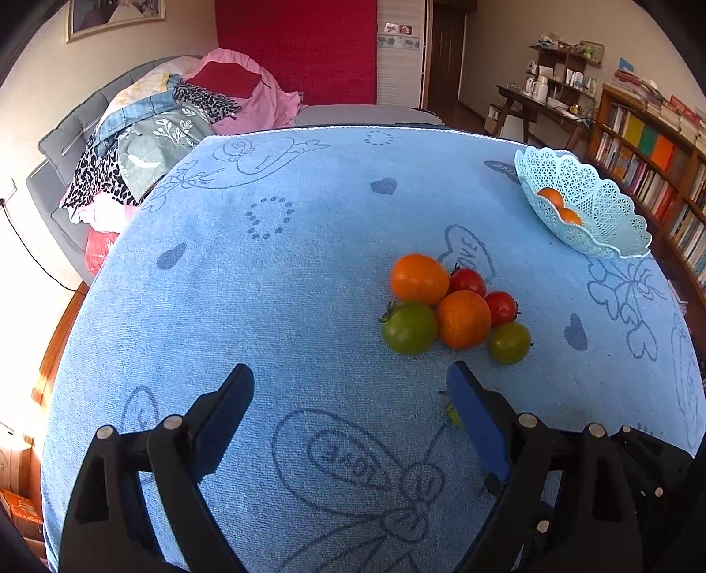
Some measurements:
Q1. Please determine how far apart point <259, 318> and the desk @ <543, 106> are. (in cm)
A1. As the crow flies, point <259, 318> to the desk @ <543, 106> is 223.9 cm.

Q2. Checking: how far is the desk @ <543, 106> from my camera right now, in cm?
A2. The desk @ <543, 106> is at a depth of 122.2 cm.

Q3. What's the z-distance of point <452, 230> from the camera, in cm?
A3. The range from the camera to point <452, 230> is 24.9 cm.

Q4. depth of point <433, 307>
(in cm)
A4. The camera sees point <433, 307> at a depth of 18.5 cm.

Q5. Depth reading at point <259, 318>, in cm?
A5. In camera coordinates, point <259, 318> has a depth of 18.6 cm.

